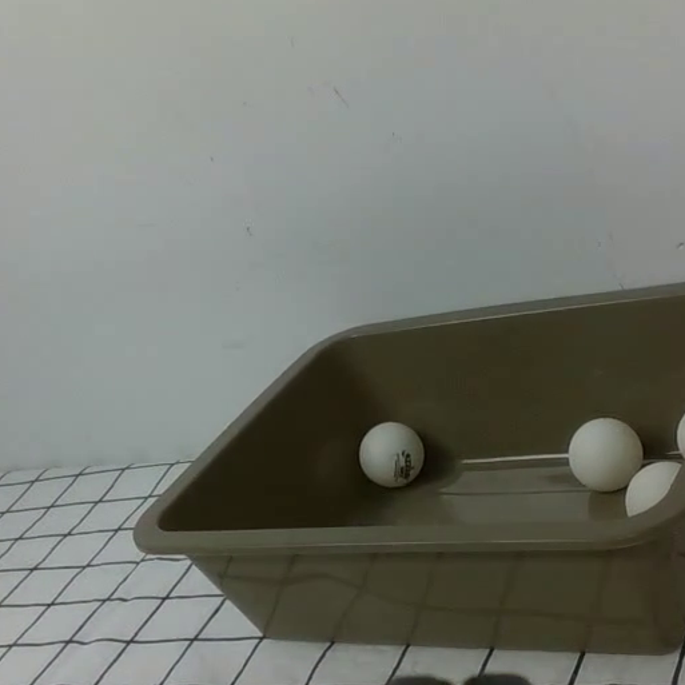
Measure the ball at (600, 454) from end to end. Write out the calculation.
Physical size ≈ 4.0 cm
Edge pixels: (568, 454), (641, 454)
Size in the image = 641 − 568 = 73 px
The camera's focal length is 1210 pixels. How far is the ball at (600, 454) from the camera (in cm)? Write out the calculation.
Distance from the camera = focal length × physical size ÷ size in the image = 1210 × 4.0 ÷ 73 = 66.3 cm
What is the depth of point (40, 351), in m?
0.90
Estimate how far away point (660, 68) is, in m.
0.59
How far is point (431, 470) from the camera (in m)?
0.77
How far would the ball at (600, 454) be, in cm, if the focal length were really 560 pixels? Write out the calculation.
Distance from the camera = focal length × physical size ÷ size in the image = 560 × 4.0 ÷ 73 = 30.7 cm
